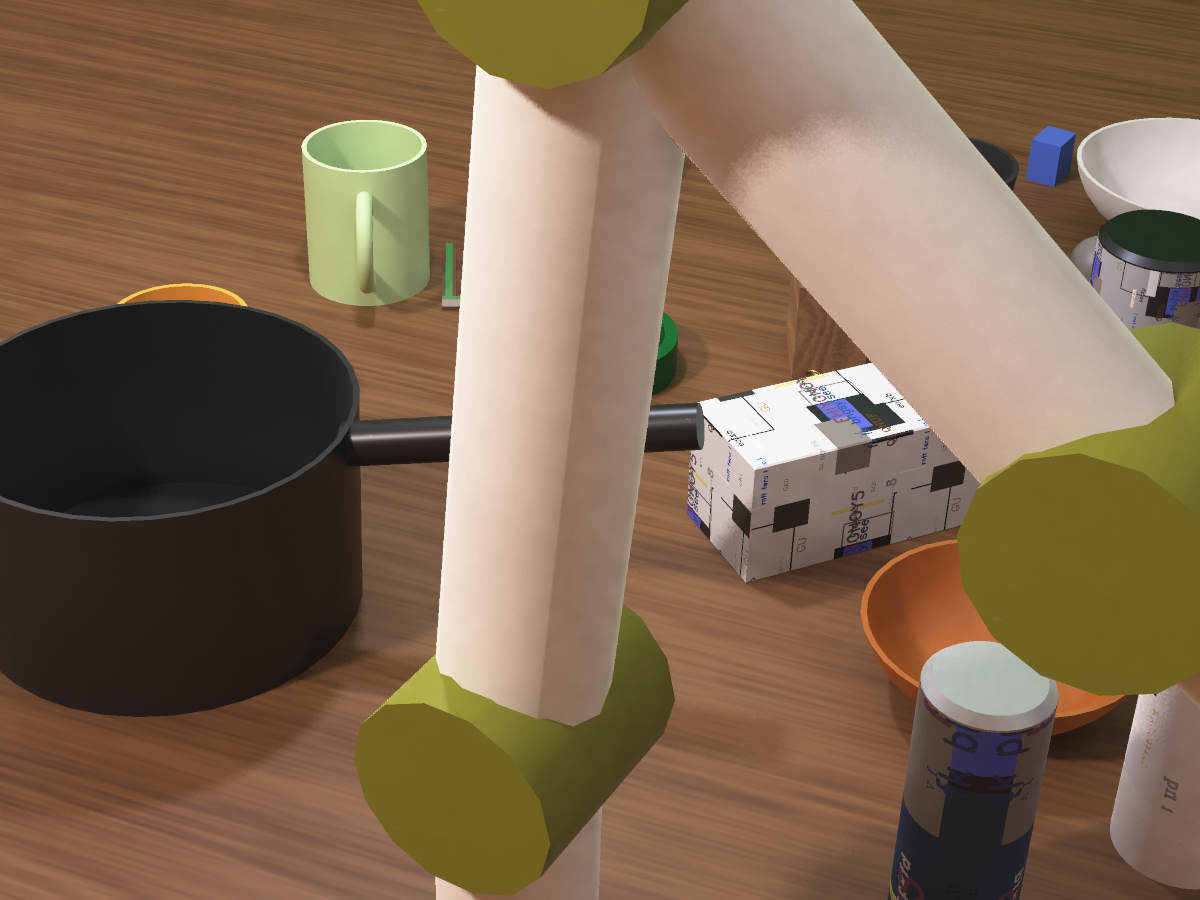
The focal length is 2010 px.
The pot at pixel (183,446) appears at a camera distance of 1090 millimetres.
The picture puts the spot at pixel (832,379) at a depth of 1080 millimetres.
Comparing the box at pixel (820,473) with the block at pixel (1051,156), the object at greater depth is the block.
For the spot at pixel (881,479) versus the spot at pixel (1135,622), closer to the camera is the spot at pixel (1135,622).
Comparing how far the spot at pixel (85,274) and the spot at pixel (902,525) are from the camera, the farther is the spot at pixel (85,274).
